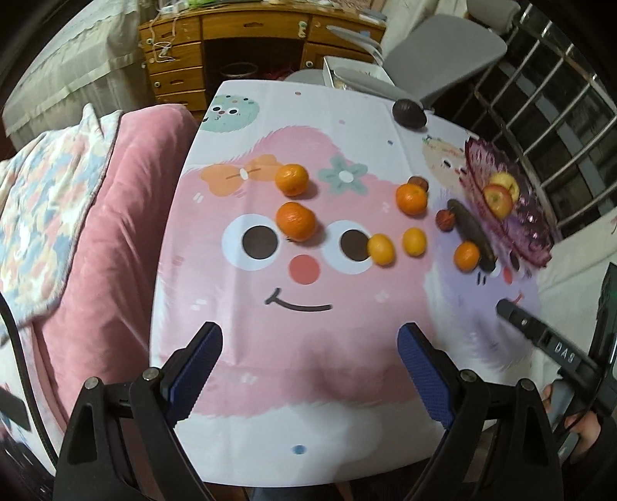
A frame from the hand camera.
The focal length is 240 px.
the spot near [112, 215] further from lens than the cartoon-printed tablecloth near [292, 277] Yes
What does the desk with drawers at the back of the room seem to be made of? Brown wood
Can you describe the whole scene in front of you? You are looking down at a table with a cartoon-face cover, with several orange and yellow fruits and some darker produce scattered on its far and right-hand parts. A purple bowl holding more fruit sits at the right edge, and a second gripper is partly visible on the right, with a person's hand near it. Pink bedding or upholstery lies to the left, and a wooden desk and a grey chair are in the background.
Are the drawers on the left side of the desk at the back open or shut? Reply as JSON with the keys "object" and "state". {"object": "left desk drawers", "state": "shut"}
